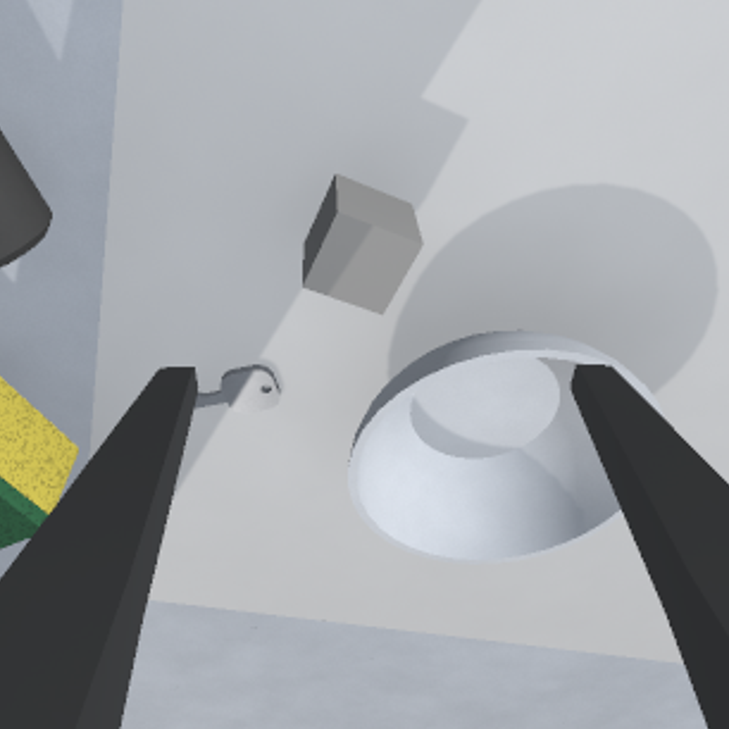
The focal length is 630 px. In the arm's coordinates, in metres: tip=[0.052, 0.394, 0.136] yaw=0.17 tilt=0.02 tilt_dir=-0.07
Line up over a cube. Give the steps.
Cube: pixel (360, 246)
Going straight down, the gripper lands at: (368, 249)
Offset right in the image ≈ -0.002 m
Offset up in the image ≈ 0.001 m
Image right, in the arm's axes = (cos(yaw), sin(yaw)) = (cos(0.17), sin(0.17)) = (0.986, 0.169)
Image up, in the arm's axes = (-sin(yaw), cos(yaw)) = (-0.169, 0.986)
Move = offset right × image right + offset up × image up = -0.002 × (0.986, 0.169) + 0.001 × (-0.169, 0.986) = (-0.002, 0.001) m
New position = tip + move = (0.052, 0.394) + (-0.002, 0.001) = (0.050, 0.395) m
Distance to move = √((-0.002)² + 0.001²) = 0.002 m
Already lined up (within 0.02 m)? 0.002 < 0.02, so yes
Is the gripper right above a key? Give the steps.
Key: pixel (244, 389)
Going straight down, the gripper lands at: (368, 249)
Offset right in the image ≈ -0.041 m
Offset up in the image ≈ -0.069 m
Image right, in the arm's axes = (cos(yaw), sin(yaw)) = (cos(0.17), sin(0.17)) = (0.986, 0.169)
Image up, in the arm's axes = (-sin(yaw), cos(yaw)) = (-0.169, 0.986)
Move = offset right × image right + offset up × image up = -0.041 × (0.986, 0.169) + (-0.069) × (-0.169, 0.986) = (-0.029, -0.075) m
New position = tip + move = (0.052, 0.394) + (-0.029, -0.075) = (0.023, 0.319) m
Distance to move = √((-0.029)² + (-0.075)²) = 0.080 m
Lined up (within 0.02 m)? 0.080 ≥ 0.02, so no
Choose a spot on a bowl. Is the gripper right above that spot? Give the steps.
Bowl: pixel (484, 451)
Going straight down, the gripper lands at: (368, 249)
Offset right in the image ≈ 0.051 m
Offset up in the image ≈ -0.104 m
Image right, in the arm's axes = (cos(yaw), sin(yaw)) = (cos(0.17), sin(0.17)) = (0.986, 0.169)
Image up, in the arm's axes = (-sin(yaw), cos(yaw)) = (-0.169, 0.986)
Move = offset right × image right + offset up × image up = 0.051 × (0.986, 0.169) + (-0.104) × (-0.169, 0.986) = (0.068, -0.094) m
New position = tip + move = (0.052, 0.394) + (0.068, -0.094) = (0.120, 0.300) m
Distance to move = √(0.068² + (-0.094)²) = 0.116 m
Lined up (within 0.02 m)? 0.116 ≥ 0.02, so no
